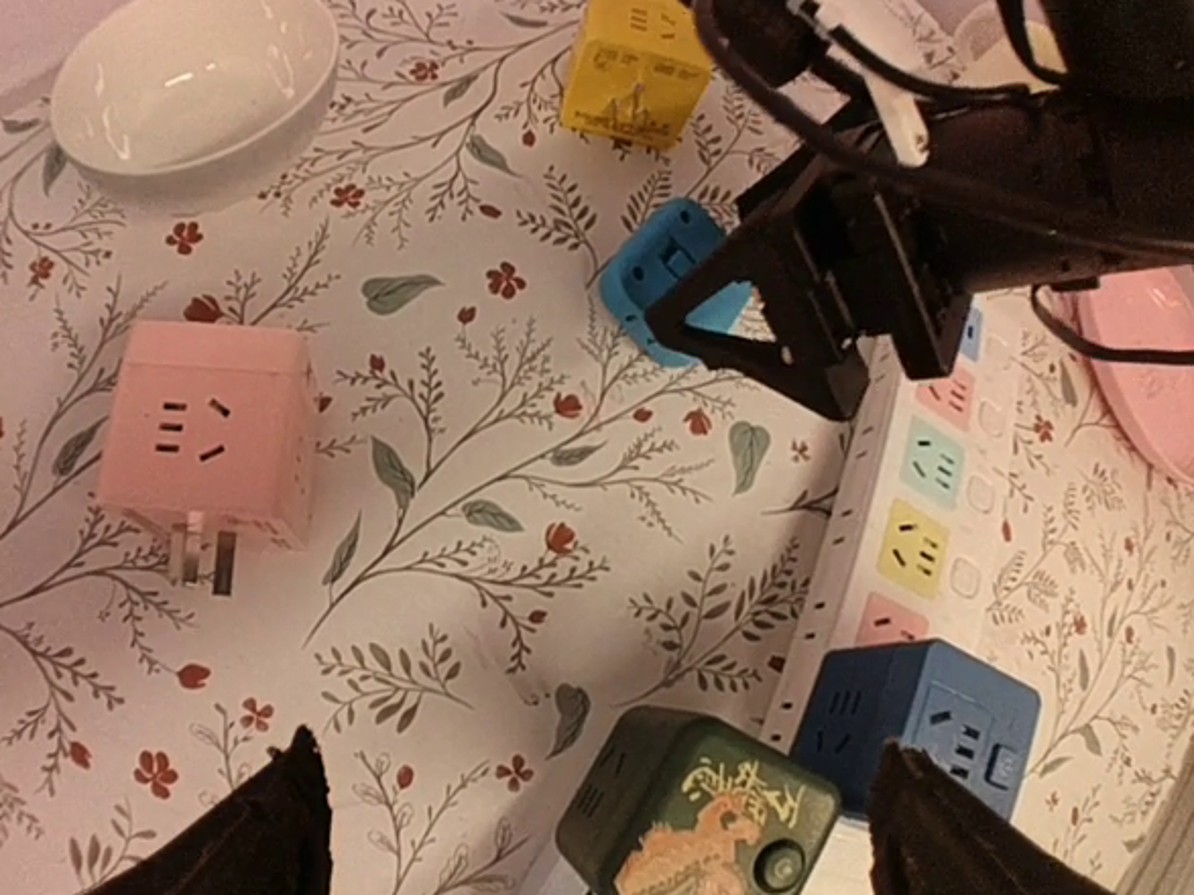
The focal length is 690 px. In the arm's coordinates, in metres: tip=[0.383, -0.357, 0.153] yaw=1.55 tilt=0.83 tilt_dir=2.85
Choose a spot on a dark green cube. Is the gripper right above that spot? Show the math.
Dark green cube: at (696, 828)
Where the gripper would land: (482, 727)
Gap right in the image ≈ 0.042 m
Gap up in the image ≈ -0.021 m
Image right, in the arm's axes = (cos(yaw), sin(yaw)) = (cos(1.55), sin(1.55)) = (0.021, 1.000)
Image up, in the arm's axes = (-sin(yaw), cos(yaw)) = (-1.000, 0.021)
Move = gap right × image right + gap up × image up = 0.042 × (0.021, 1.000) + (-0.021) × (-1.000, 0.021) = (0.022, 0.042) m
New position = tip + move = (0.383, -0.357) + (0.022, 0.042) = (0.405, -0.315) m
Length of the move = √(0.022² + 0.042²) = 0.047 m
Lined up (within 0.02 m)? 0.047 ≥ 0.02, so no
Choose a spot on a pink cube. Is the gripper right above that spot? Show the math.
Pink cube: at (208, 450)
Where the gripper would land: (482, 727)
Gap right in the image ≈ -0.090 m
Gap up in the image ≈ 0.074 m
Image right, in the arm's axes = (cos(yaw), sin(yaw)) = (cos(1.55), sin(1.55)) = (0.021, 1.000)
Image up, in the arm's axes = (-sin(yaw), cos(yaw)) = (-1.000, 0.021)
Move = gap right × image right + gap up × image up = -0.090 × (0.021, 1.000) + 0.074 × (-1.000, 0.021) = (-0.076, -0.088) m
New position = tip + move = (0.383, -0.357) + (-0.076, -0.088) = (0.307, -0.445) m
Length of the move = √((-0.076)² + (-0.088)²) = 0.116 m
Lined up (within 0.02 m)? 0.116 ≥ 0.02, so no
